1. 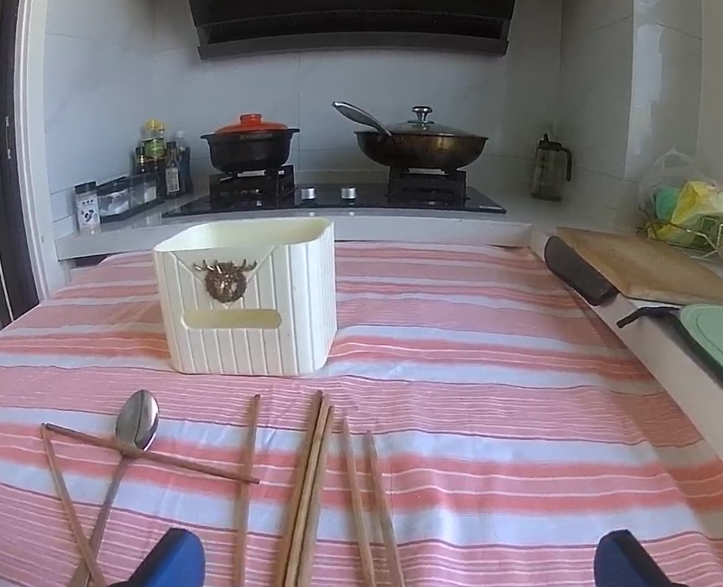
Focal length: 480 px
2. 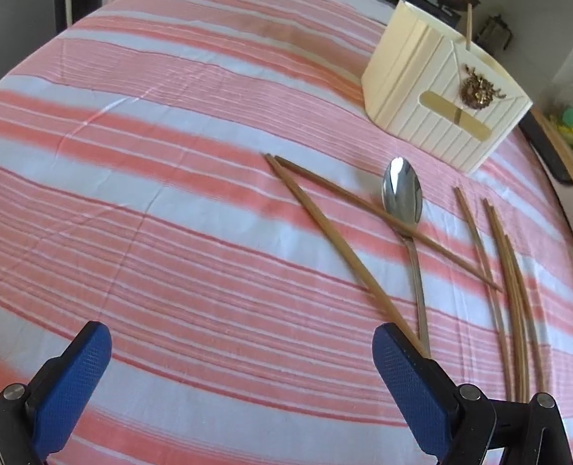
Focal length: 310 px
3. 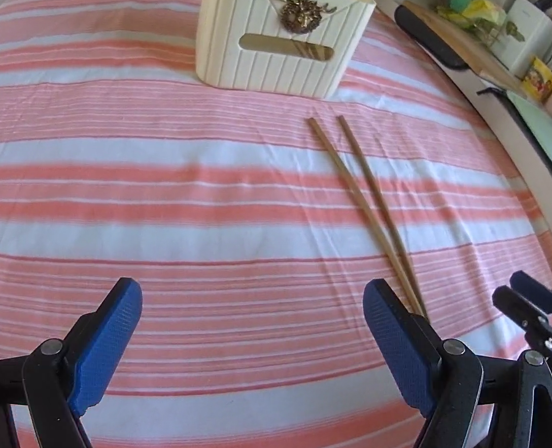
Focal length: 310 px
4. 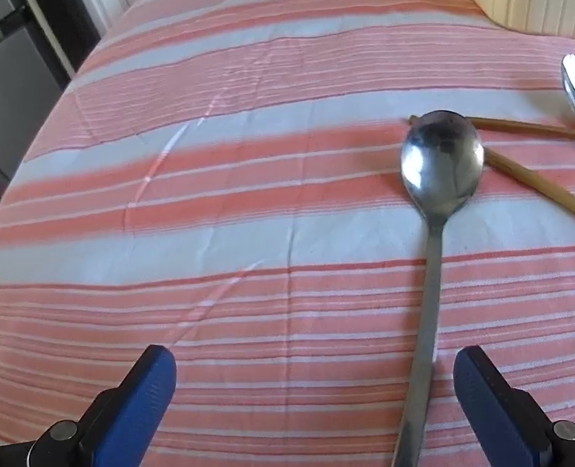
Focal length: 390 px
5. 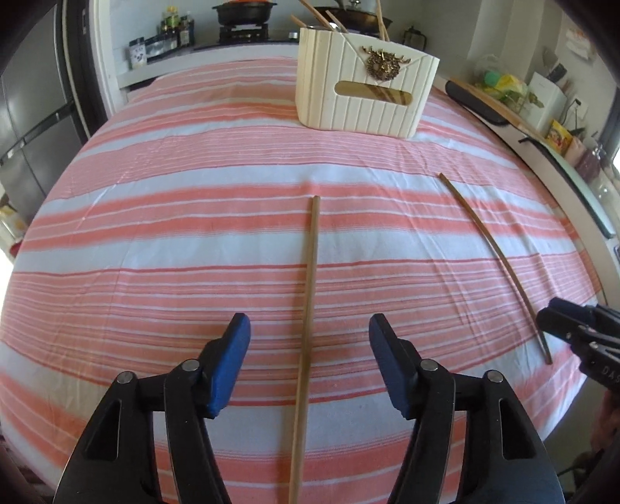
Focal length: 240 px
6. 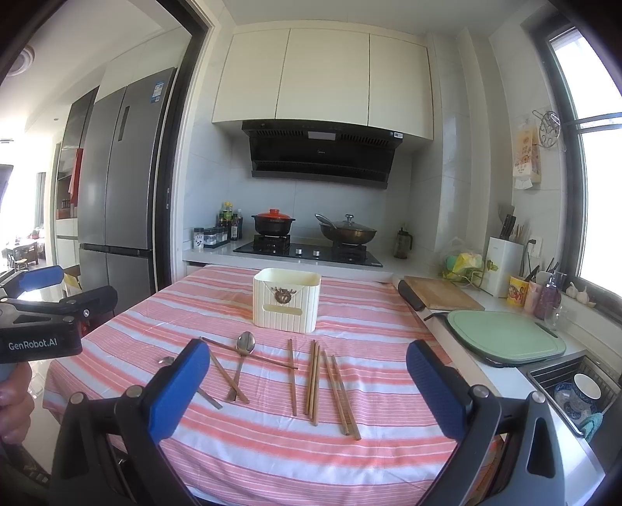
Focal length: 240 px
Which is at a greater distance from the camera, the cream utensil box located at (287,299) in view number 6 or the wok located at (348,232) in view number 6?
The wok.

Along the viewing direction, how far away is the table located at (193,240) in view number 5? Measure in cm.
About 15.3 centimeters from the camera.

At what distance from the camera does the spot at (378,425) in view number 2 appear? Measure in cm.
Looks like 14.7 centimeters.

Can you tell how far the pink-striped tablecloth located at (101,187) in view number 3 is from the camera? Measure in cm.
I'd say 19.8 centimeters.

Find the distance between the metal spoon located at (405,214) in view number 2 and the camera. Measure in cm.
I'd say 23.1 centimeters.

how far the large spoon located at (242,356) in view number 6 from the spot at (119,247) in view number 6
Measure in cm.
I get 116.9 centimeters.

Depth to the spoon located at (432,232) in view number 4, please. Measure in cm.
It's 14.3 centimeters away.

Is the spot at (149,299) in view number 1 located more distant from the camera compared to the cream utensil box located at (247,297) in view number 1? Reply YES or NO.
YES

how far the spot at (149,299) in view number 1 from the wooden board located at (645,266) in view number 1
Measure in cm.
Straight line: 68.8 centimeters.

